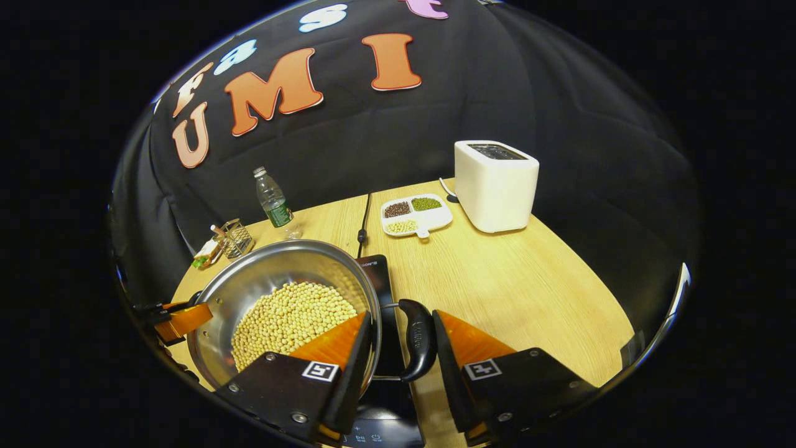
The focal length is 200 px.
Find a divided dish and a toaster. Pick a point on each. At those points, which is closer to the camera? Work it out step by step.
Divided dish: at (415, 217), depth ≈ 43.5 cm
Toaster: at (494, 183), depth ≈ 28.3 cm
Comparison: 28.3 < 43.5
Answer: toaster
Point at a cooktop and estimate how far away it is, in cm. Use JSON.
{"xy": [376, 270], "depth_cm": 28.0}
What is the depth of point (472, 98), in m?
0.501
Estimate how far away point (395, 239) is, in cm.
40.6
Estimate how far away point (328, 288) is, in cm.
23.5
